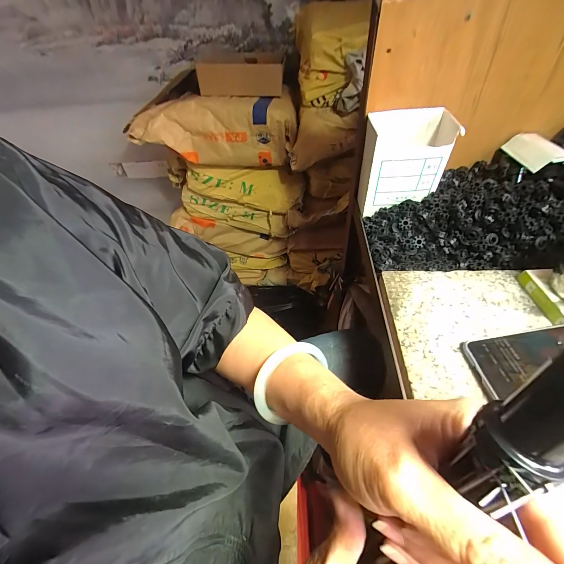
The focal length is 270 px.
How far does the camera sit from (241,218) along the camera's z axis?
1.15 metres

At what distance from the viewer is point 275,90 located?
90.2 centimetres

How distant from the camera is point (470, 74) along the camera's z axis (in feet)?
1.28

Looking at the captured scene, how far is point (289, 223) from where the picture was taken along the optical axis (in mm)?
1039

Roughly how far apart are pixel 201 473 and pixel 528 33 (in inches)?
24.36

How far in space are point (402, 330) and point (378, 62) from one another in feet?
1.20

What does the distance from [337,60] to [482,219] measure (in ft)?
2.17

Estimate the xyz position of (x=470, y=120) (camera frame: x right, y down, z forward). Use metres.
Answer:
(0.313, -0.269, 0.449)

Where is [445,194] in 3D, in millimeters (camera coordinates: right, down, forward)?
(262, -140, 432)

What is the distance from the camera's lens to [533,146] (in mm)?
406

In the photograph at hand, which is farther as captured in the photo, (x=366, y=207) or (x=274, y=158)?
(x=274, y=158)

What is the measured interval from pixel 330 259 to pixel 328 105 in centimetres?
62.6

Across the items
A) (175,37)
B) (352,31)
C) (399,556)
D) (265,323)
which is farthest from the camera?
(175,37)

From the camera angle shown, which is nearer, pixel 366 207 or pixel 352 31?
pixel 366 207

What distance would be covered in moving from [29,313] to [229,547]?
0.920ft

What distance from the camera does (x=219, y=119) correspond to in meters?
0.86

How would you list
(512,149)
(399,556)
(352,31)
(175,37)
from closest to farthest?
1. (399,556)
2. (512,149)
3. (352,31)
4. (175,37)

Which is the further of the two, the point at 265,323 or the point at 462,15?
the point at 462,15

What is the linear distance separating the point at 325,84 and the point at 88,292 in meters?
0.94

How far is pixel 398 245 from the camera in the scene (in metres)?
0.42

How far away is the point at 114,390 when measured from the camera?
145 millimetres

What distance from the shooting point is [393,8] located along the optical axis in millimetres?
336

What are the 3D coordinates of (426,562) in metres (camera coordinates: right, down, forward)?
(0.060, 0.116, 0.112)
